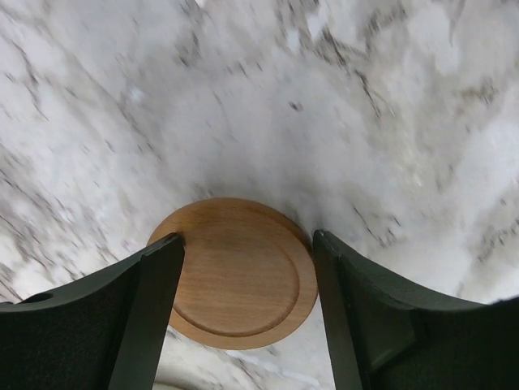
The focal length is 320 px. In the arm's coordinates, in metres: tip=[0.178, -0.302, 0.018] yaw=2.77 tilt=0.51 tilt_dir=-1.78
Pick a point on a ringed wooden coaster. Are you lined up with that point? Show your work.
Ringed wooden coaster: pixel (247, 290)
Spot straight below the gripper: (247, 238)
Error right in the picture ~ 0.000 m
Error up in the picture ~ -0.028 m
Picture right, in the arm's axes = (cos(yaw), sin(yaw)) = (cos(2.77), sin(2.77)) = (-0.932, 0.363)
Picture up, in the arm's axes = (-sin(yaw), cos(yaw)) = (-0.363, -0.932)
Move = error right * picture right + error up * picture up = 0.000 * (-0.932, 0.363) + (-0.028) * (-0.363, -0.932) = (0.010, 0.026) m
Goal = tip + move = (0.178, -0.302) + (0.010, 0.026) = (0.188, -0.276) m
Length of the move = sqrt(0.010**2 + 0.026**2) = 0.028 m
Lined up (within 0.02 m)? 0.028 >= 0.02, so no
